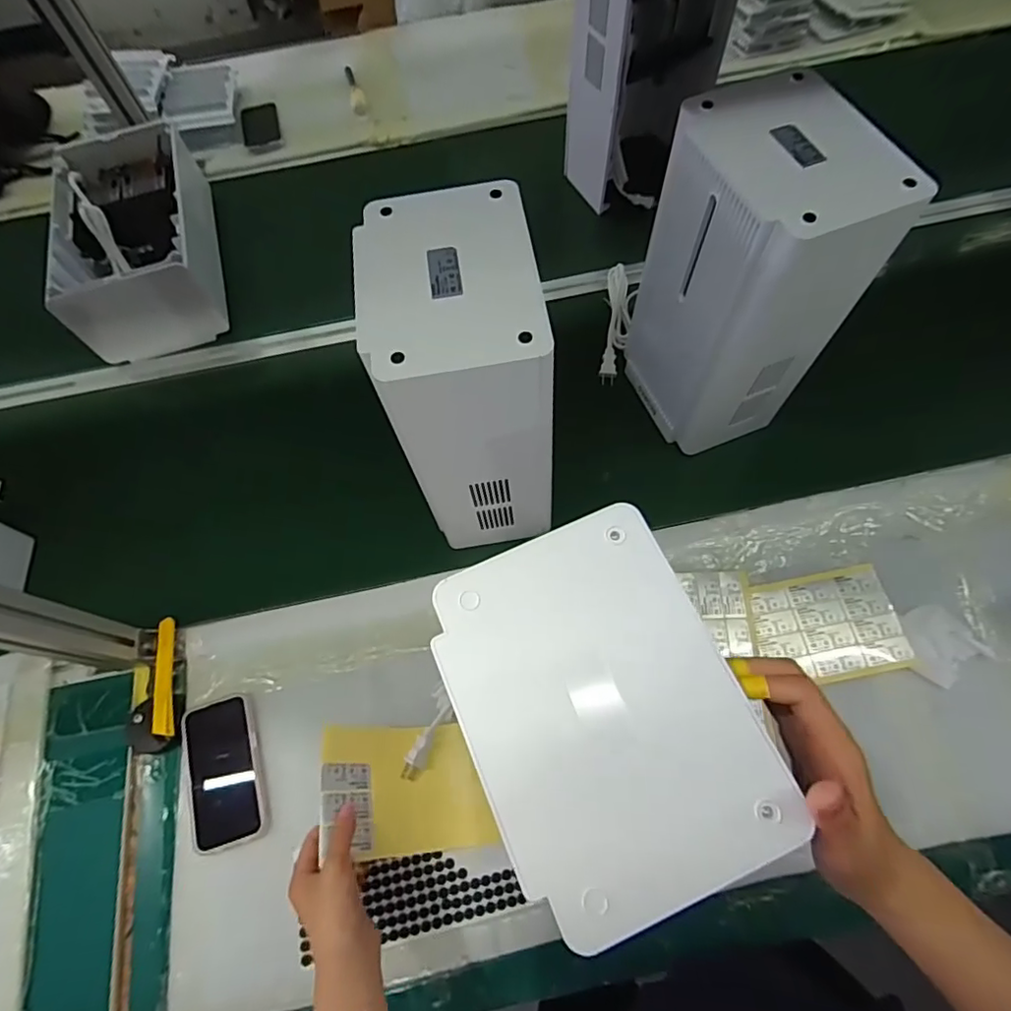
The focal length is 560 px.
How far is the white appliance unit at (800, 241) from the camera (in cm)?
62.1
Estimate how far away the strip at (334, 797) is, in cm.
53.0
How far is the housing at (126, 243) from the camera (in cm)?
87.4
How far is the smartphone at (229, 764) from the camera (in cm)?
60.8
